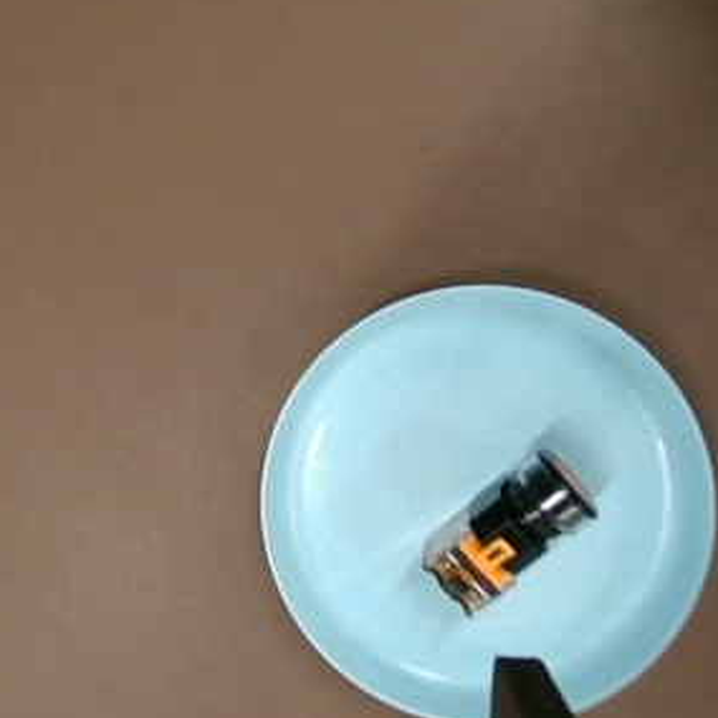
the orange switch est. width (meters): 0.03
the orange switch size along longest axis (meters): 0.07
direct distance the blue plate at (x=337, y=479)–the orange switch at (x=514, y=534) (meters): 0.08
